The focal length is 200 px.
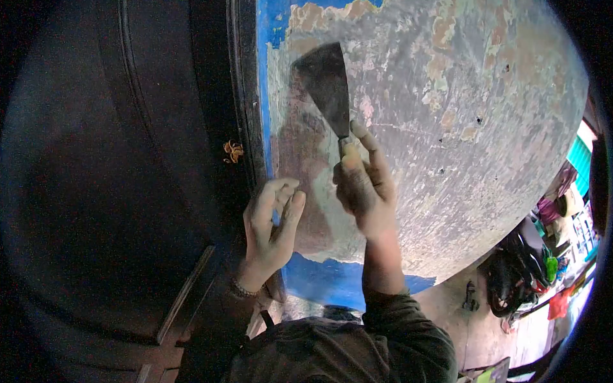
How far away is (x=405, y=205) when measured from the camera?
0.34 meters

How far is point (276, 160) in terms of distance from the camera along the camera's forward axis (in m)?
0.36

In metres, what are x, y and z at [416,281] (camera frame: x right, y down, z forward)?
(0.383, 0.317, 0.561)

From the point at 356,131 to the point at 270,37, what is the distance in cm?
17.0

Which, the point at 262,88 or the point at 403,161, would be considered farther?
the point at 403,161

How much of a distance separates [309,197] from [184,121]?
279 mm

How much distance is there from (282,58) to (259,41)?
42 millimetres

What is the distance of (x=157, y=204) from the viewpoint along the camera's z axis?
0.932 ft

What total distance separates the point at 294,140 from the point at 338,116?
0.383 ft

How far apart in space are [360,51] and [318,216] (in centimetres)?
34.9

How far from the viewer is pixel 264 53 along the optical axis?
0.21m

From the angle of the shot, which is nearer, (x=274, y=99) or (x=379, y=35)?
(x=379, y=35)

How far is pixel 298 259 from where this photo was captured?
0.68m

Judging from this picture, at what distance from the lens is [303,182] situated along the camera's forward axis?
38.2 cm

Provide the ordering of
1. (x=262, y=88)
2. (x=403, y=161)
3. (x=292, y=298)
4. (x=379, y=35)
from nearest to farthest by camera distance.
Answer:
(x=379, y=35) → (x=262, y=88) → (x=403, y=161) → (x=292, y=298)

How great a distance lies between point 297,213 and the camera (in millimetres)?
222

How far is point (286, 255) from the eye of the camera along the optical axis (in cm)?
22.8

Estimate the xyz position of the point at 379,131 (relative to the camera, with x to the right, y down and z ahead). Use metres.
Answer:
(0.105, -0.085, 0.262)

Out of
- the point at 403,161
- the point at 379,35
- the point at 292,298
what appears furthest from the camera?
the point at 292,298

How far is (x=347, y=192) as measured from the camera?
22.4 centimetres

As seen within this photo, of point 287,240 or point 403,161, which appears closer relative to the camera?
point 287,240

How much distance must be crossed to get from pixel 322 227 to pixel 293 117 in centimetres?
28.3

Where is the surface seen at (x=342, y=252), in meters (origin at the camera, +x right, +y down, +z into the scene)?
(0.104, 0.177, 0.549)
